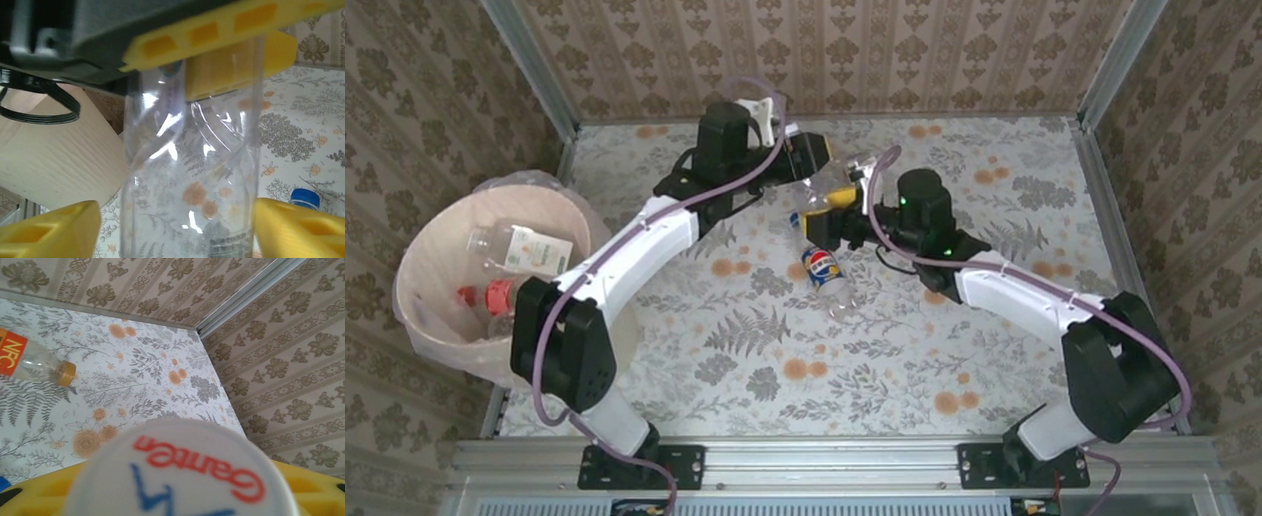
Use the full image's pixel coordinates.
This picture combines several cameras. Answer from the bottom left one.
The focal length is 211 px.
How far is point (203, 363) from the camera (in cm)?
67.9
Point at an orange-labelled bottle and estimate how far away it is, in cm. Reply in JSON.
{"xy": [22, 357], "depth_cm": 26.5}
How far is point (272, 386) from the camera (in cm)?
66.1
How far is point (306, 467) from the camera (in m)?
0.614
